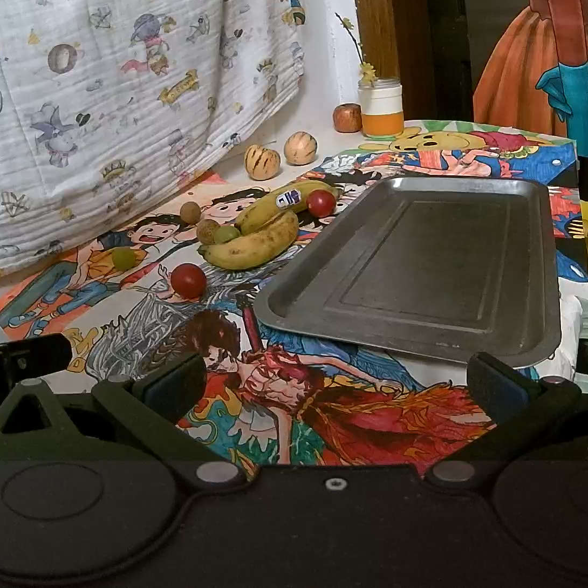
Looking through the camera, the apple is about 30 inches away.
A string stretched from the apple located at [347, 117] to the red tomato located at [187, 279] would measure 22 inches.
